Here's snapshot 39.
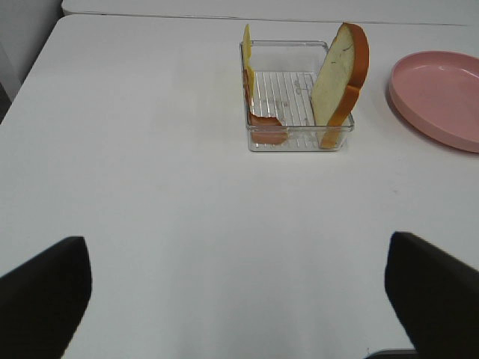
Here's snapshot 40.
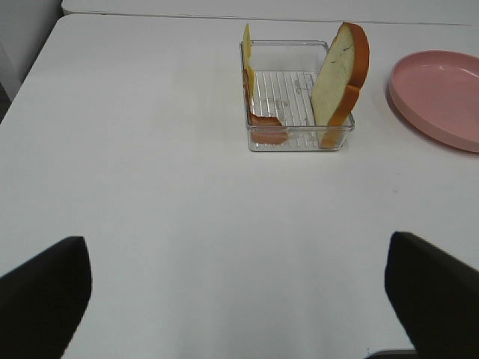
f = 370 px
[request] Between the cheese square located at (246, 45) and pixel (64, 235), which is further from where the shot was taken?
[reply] the cheese square located at (246, 45)
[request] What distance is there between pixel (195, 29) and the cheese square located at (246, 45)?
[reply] roughly 17.9 centimeters
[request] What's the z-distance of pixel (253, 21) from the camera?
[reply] roughly 69.0 centimeters
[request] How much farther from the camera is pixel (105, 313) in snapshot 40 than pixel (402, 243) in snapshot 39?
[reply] 22.5 centimeters
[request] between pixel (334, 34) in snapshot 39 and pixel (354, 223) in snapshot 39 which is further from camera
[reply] pixel (334, 34) in snapshot 39
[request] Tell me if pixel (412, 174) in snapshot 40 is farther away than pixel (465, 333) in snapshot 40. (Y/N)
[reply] Y
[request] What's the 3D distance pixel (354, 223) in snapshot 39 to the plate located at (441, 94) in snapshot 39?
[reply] roughly 29.2 centimeters
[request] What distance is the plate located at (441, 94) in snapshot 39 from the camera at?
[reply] roughly 56.8 centimeters
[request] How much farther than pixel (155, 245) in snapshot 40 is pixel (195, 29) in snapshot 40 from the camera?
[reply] roughly 27.7 centimeters
